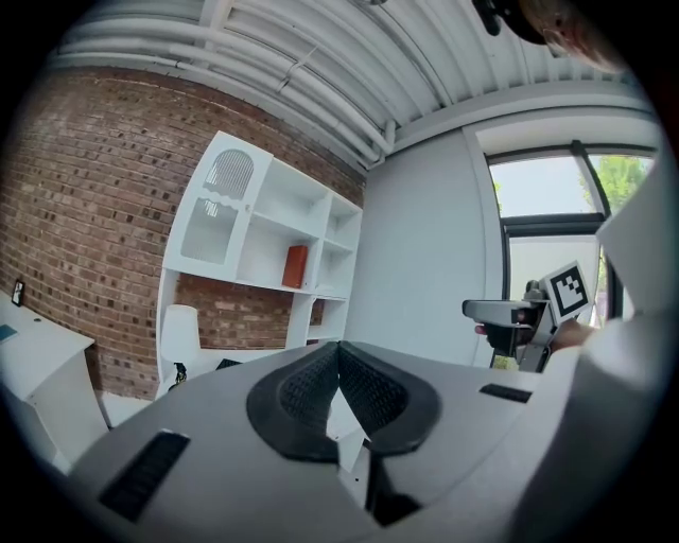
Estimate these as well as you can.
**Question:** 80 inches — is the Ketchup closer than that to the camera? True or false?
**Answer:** I'd need a view that shows the Ketchup, and this one doesn't.

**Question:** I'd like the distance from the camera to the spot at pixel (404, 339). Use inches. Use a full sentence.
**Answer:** The picture puts the spot at pixel (404, 339) at a depth of 39.6 inches.

